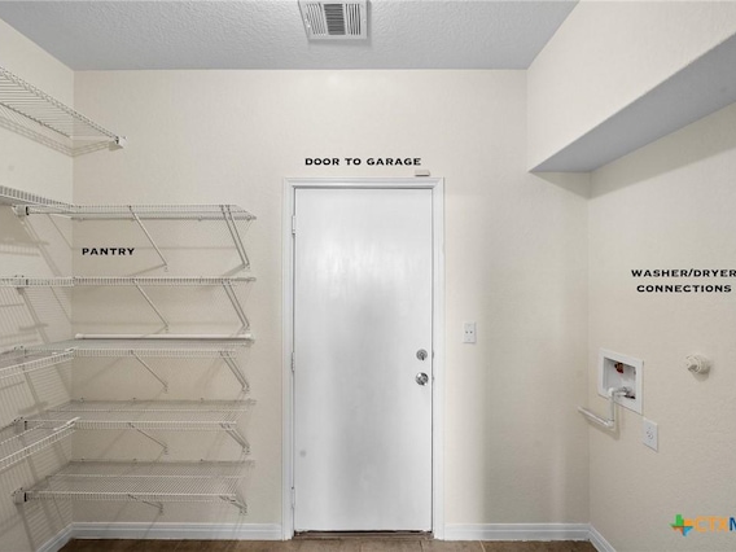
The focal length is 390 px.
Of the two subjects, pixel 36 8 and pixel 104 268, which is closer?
pixel 36 8

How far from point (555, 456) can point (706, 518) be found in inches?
29.6

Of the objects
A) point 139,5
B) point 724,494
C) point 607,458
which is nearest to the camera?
point 724,494

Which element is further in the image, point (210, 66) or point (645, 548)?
point (210, 66)

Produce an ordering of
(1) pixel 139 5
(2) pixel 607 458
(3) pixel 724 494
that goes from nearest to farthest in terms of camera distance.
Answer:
(3) pixel 724 494 < (1) pixel 139 5 < (2) pixel 607 458

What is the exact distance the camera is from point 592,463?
2.09m

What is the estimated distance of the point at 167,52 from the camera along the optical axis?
6.50 feet

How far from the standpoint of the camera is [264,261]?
2129 mm

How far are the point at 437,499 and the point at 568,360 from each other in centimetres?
104

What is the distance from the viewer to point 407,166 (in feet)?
6.99

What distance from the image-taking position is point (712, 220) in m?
1.39

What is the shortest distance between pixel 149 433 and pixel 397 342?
4.77 ft

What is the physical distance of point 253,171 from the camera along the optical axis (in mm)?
2138

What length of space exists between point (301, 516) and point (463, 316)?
1.42 metres

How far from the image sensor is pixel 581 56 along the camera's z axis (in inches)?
64.0

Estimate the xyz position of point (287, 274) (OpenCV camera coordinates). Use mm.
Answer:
(-446, -11, 2119)

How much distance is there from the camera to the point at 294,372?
213 centimetres

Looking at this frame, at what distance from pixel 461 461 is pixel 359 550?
0.70 m

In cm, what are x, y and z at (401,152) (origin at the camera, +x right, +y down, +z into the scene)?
(18, -68, 213)

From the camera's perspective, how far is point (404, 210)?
215 cm

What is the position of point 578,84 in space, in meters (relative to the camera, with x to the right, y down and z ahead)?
(0.90, -0.81, 1.65)

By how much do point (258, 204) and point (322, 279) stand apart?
544mm
